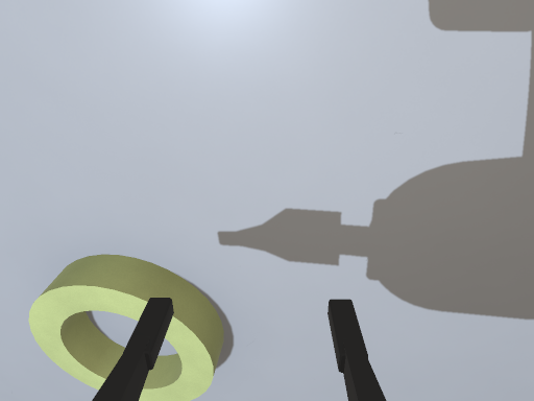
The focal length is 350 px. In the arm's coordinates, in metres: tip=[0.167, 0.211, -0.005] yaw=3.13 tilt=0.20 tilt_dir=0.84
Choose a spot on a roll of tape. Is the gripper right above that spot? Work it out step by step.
Roll of tape: at (127, 298)
Spot straight below the gripper: (268, 233)
Gap right in the image ≈ -0.070 m
Gap up in the image ≈ -0.032 m
Image right, in the arm's axes = (cos(yaw), sin(yaw)) = (cos(3.13), sin(3.13)) = (-1.000, 0.012)
Image up, in the arm's axes = (-sin(yaw), cos(yaw)) = (-0.012, -1.000)
Move = gap right × image right + gap up × image up = -0.070 × (-1.000, 0.012) + (-0.032) × (-0.012, -1.000) = (0.070, 0.031) m
Goal = tip + move = (0.167, 0.211) + (0.070, 0.031) = (0.237, 0.242) m
Length of the move = √(0.070² + 0.031²) = 0.077 m
Lined up (within 0.02 m)? 0.077 ≥ 0.02, so no
